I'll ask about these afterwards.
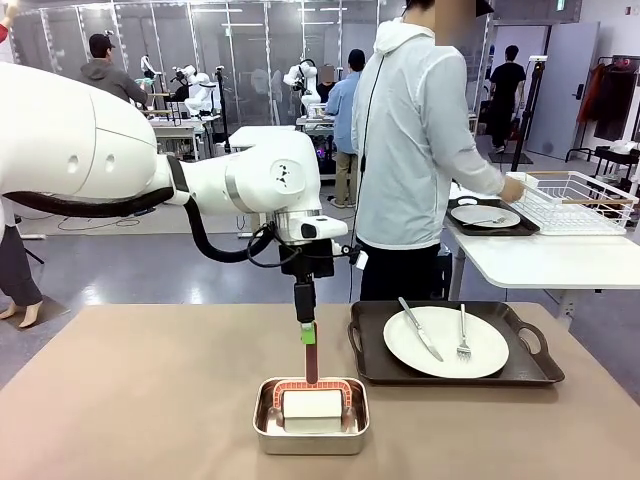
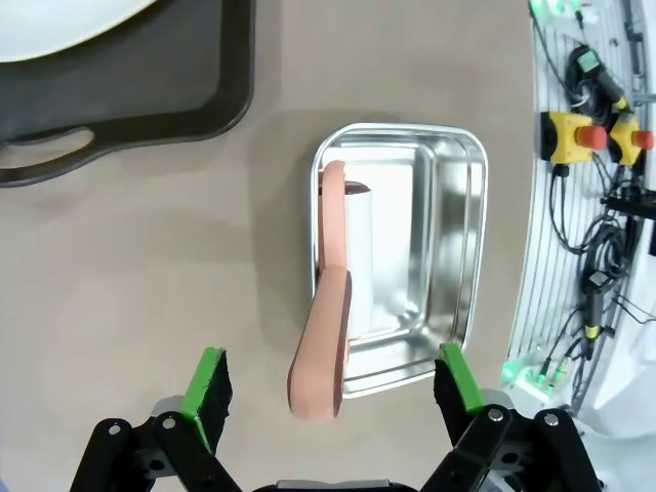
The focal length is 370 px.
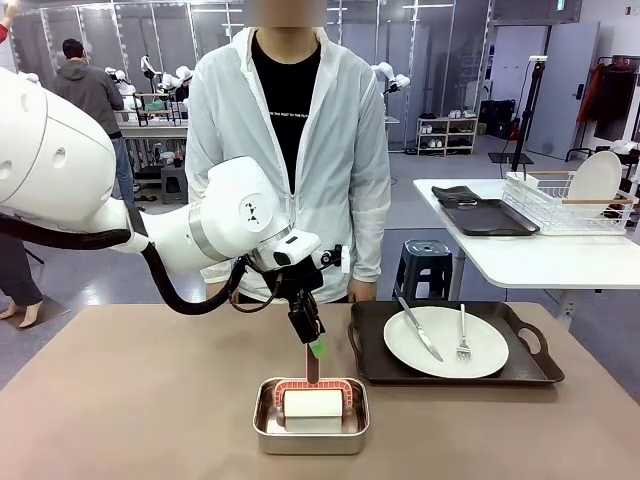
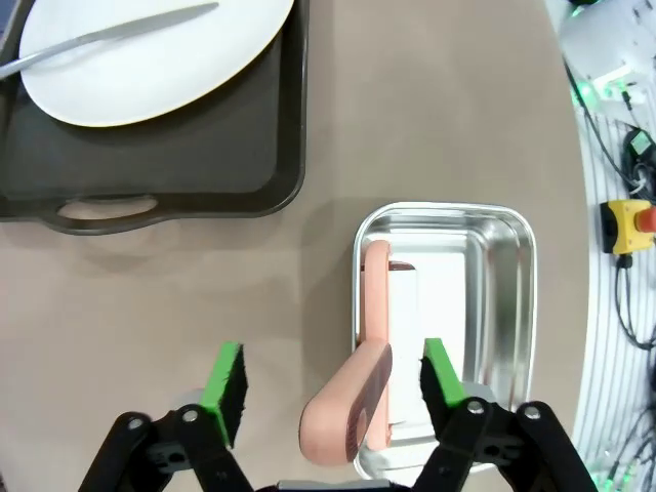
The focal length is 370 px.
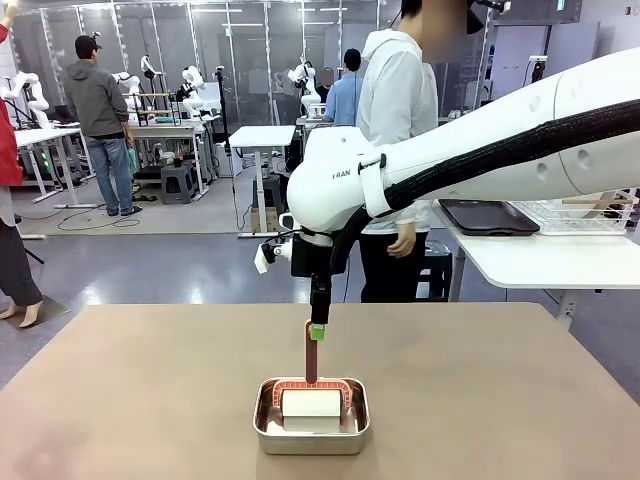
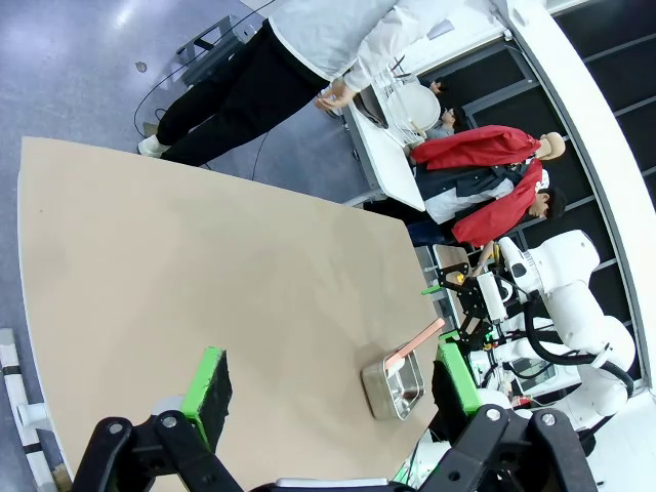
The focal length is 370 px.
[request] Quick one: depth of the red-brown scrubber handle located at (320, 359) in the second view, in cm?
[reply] 12.3 cm
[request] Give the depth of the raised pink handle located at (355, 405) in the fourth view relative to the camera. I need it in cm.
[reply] 12.0 cm
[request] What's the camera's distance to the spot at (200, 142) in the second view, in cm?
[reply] 22.7 cm
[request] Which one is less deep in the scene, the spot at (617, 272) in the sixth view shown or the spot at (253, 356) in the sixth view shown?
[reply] the spot at (253, 356) in the sixth view shown
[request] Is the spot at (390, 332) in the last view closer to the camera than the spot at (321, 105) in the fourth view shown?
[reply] no
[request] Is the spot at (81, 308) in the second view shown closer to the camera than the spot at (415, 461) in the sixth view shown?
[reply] yes
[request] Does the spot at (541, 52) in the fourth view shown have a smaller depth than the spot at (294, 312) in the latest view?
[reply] yes
